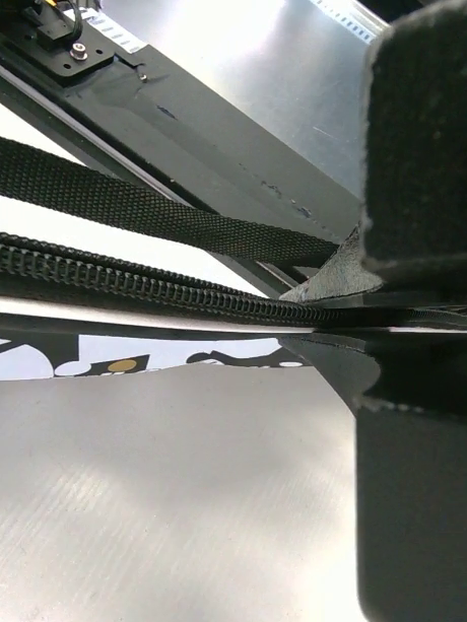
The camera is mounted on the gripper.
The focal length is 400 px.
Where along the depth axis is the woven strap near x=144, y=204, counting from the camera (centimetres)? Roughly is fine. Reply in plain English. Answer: The depth of the woven strap near x=144, y=204 is 11 cm.
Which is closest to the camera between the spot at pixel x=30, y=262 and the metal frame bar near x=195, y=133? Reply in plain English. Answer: From the camera's viewpoint, the closer of the spot at pixel x=30, y=262 and the metal frame bar near x=195, y=133 is the spot at pixel x=30, y=262.
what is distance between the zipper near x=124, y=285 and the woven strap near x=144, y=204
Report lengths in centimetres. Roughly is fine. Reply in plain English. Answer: A straight line from the zipper near x=124, y=285 to the woven strap near x=144, y=204 would be 3 cm long.
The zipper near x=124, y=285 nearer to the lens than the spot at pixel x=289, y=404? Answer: yes
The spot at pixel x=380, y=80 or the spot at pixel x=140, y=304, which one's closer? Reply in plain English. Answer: In the comparison between the spot at pixel x=140, y=304 and the spot at pixel x=380, y=80, the closer to the camera is the spot at pixel x=380, y=80.
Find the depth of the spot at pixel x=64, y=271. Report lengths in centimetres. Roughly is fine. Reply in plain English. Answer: The range from the camera to the spot at pixel x=64, y=271 is 8 cm.
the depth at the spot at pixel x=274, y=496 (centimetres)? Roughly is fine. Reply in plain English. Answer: Along the camera's viewing axis, the spot at pixel x=274, y=496 is 24 cm out.
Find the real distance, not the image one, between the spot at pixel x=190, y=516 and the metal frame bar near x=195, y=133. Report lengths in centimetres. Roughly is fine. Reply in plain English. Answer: distance from the spot at pixel x=190, y=516 to the metal frame bar near x=195, y=133 is roughly 31 cm
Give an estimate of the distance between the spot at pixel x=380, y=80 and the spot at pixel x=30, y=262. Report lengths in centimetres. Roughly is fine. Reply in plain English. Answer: The Euclidean distance from the spot at pixel x=380, y=80 to the spot at pixel x=30, y=262 measures 7 cm.
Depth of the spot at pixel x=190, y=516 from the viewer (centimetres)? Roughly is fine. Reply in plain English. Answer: The z-distance from the camera to the spot at pixel x=190, y=516 is 22 cm.
